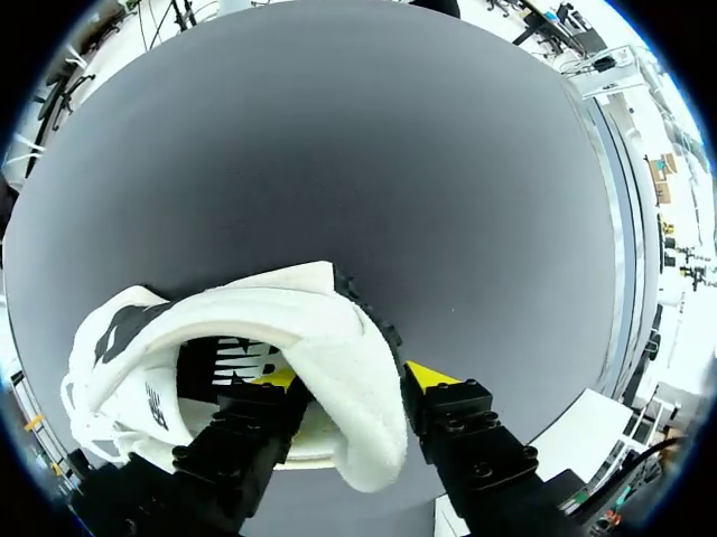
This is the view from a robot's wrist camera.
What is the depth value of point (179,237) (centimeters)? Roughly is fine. 14 cm.
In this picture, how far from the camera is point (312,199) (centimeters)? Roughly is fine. 15 cm.
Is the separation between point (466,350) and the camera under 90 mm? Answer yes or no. No.
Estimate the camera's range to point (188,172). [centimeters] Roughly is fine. 13 cm.
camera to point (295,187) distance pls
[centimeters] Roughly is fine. 15 cm.
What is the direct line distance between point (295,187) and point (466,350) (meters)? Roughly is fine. 0.19 m.
